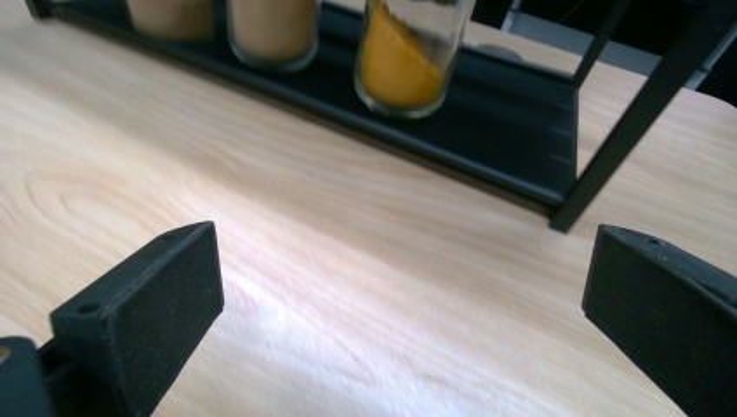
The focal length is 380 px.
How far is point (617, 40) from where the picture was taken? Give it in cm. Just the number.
162
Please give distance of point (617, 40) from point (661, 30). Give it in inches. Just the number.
6
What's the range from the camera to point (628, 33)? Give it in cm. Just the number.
159
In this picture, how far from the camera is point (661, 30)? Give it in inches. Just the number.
60
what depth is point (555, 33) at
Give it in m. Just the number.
1.62
